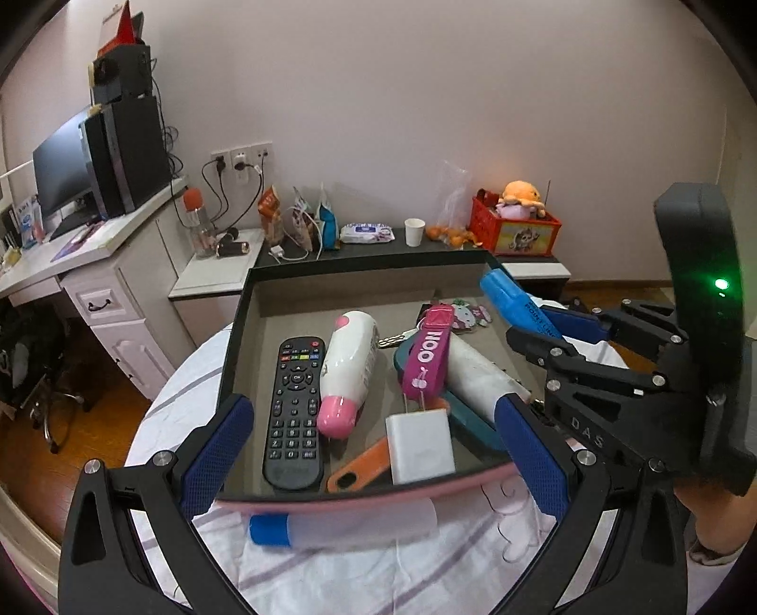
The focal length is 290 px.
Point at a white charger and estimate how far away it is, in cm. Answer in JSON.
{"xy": [420, 447], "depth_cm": 16.9}
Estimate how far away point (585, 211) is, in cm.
109.1
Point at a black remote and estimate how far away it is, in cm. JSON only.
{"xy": [294, 407], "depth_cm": 21.8}
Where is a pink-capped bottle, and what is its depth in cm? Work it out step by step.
Pixel: (348, 374)
Endpoints: (321, 369), (370, 381)
Size in pixels = √((370 − 321)² + (381 − 369)²) = 50 px
Physical size ≈ 3.7 cm
Distance from the camera = focal length × physical size ÷ size in pixels = 290 × 3.7 ÷ 50 = 21.5 cm
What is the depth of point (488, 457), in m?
0.194
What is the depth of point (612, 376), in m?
0.096
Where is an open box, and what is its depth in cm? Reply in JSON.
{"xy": [331, 279], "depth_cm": 31.5}
